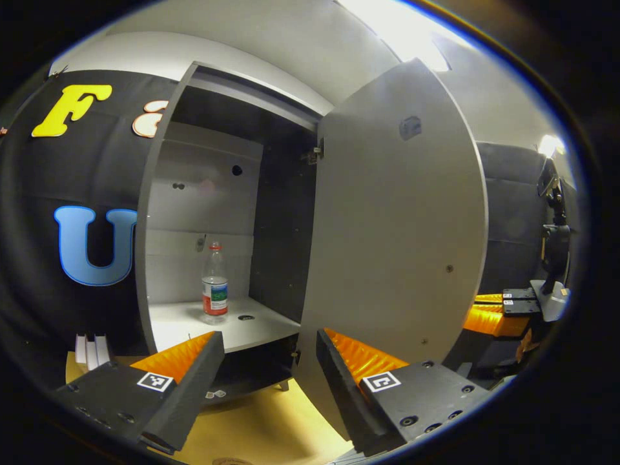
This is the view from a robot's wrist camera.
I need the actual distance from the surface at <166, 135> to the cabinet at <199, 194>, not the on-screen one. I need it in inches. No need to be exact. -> 9
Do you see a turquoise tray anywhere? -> Nope.
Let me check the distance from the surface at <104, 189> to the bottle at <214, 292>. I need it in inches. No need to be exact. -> 21
